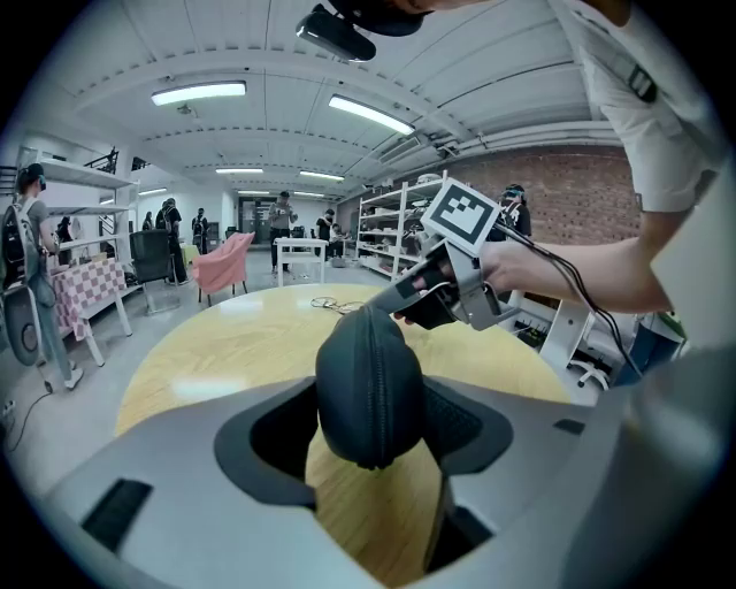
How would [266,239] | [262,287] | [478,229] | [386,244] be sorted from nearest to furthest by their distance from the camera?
[478,229] < [262,287] < [386,244] < [266,239]

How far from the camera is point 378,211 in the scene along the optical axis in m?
3.843

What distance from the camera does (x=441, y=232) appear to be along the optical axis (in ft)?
0.508

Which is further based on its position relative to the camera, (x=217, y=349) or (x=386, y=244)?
(x=386, y=244)

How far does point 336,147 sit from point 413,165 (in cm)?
166.1

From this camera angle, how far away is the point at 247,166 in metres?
3.740

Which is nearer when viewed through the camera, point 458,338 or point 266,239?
point 458,338

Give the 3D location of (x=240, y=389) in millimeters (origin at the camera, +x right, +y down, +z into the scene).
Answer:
(-125, 95, 135)

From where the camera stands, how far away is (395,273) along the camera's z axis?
3.426 m

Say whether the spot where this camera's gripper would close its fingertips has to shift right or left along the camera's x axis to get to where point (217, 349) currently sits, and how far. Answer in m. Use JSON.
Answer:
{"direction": "left", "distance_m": 0.200}

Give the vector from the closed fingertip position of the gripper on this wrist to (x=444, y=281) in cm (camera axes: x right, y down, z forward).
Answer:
(7.5, -6.6, 7.1)

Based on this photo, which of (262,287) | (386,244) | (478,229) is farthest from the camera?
(386,244)

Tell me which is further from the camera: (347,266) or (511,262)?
(347,266)

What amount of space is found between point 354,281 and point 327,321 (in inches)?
125.89

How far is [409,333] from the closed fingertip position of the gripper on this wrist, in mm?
186

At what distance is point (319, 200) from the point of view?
5.468m

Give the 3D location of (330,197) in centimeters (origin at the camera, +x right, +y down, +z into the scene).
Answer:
(-128.6, -326.3, 541.7)

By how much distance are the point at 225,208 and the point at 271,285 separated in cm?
487.9

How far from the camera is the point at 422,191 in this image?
110.72 inches

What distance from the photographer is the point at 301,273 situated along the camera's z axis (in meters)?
3.630

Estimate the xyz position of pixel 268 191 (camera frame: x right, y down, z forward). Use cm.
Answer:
(-350.2, -356.2, 510.3)

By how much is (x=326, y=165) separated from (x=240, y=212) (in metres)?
3.636

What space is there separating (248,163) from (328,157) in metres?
2.353

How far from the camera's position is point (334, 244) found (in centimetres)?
558.0

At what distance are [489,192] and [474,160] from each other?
0.680 metres

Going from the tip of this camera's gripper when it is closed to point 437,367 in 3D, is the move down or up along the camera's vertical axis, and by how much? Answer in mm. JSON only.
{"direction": "down", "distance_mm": 45}

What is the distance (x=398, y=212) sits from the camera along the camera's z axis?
3.174 metres
